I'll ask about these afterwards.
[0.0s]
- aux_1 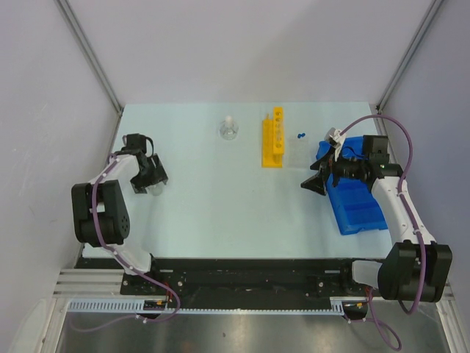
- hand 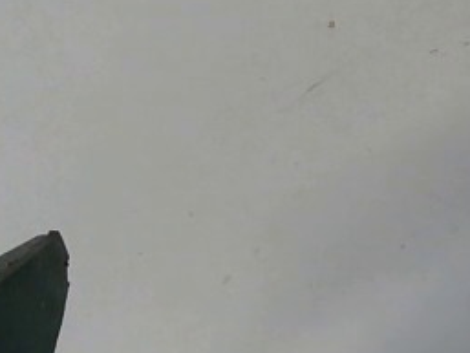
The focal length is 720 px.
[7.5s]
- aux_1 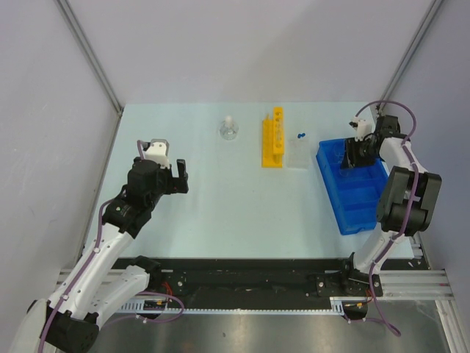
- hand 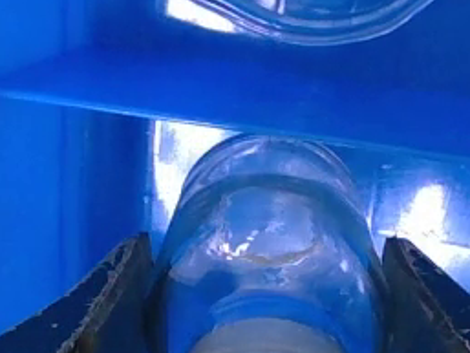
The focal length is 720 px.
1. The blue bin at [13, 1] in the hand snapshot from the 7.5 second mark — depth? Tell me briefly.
Maybe 0.168 m.
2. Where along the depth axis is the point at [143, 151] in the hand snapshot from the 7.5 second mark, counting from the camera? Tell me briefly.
0.218 m or so.
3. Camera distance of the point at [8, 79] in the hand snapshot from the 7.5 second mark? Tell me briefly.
Depth: 0.166 m.
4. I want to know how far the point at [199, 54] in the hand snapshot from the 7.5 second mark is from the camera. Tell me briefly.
Maybe 0.204 m.
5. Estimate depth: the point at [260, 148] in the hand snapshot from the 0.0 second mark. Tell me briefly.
About 0.373 m.
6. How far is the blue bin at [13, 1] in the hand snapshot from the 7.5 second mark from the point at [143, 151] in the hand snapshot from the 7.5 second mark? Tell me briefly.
Best guess: 0.065 m.
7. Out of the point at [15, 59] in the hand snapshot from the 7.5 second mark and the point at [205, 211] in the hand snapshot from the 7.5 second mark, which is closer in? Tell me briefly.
The point at [205, 211] in the hand snapshot from the 7.5 second mark, I think.
